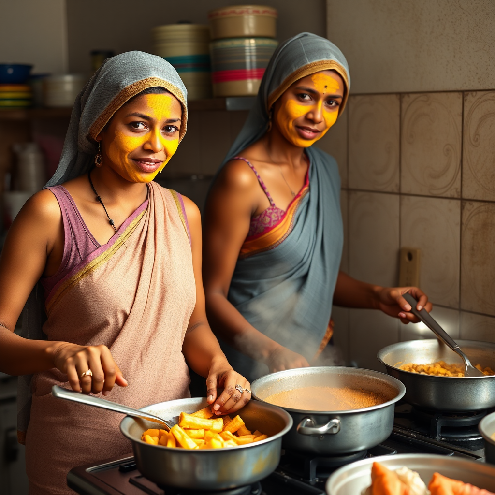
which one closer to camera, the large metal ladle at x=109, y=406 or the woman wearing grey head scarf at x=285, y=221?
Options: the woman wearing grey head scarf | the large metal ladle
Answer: the large metal ladle
